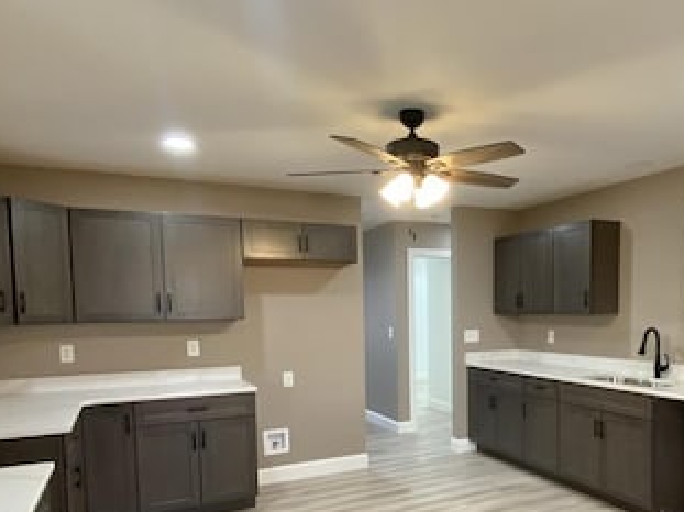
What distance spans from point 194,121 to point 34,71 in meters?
0.80

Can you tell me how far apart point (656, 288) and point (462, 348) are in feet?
6.69

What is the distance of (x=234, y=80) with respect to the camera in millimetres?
3034

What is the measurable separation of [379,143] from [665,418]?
258 centimetres

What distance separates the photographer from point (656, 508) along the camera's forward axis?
366cm

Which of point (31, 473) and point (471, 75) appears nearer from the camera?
point (31, 473)

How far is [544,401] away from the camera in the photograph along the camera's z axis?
4769 mm

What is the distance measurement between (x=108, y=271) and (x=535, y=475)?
366 centimetres

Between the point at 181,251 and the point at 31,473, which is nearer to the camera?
the point at 31,473

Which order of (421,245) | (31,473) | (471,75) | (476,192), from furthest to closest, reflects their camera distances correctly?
(421,245), (476,192), (471,75), (31,473)

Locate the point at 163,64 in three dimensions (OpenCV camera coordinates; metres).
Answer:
(-0.70, -0.77, 2.91)

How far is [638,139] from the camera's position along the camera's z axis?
3.71 meters

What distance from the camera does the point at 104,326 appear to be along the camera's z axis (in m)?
4.89

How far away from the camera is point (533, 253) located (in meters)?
5.42

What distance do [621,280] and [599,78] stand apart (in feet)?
8.24

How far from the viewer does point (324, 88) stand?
10.1 ft

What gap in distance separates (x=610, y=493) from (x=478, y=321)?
7.57 ft

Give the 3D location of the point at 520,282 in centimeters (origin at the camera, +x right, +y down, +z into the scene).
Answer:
(166, 25, 558)

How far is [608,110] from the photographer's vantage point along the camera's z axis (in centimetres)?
322

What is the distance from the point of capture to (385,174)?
15.4 ft

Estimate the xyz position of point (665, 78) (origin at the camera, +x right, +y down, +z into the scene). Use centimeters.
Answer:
(147, -80, 275)

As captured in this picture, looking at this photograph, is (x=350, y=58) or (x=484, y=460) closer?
(x=350, y=58)

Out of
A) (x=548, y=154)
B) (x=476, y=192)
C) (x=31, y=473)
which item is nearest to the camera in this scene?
(x=31, y=473)
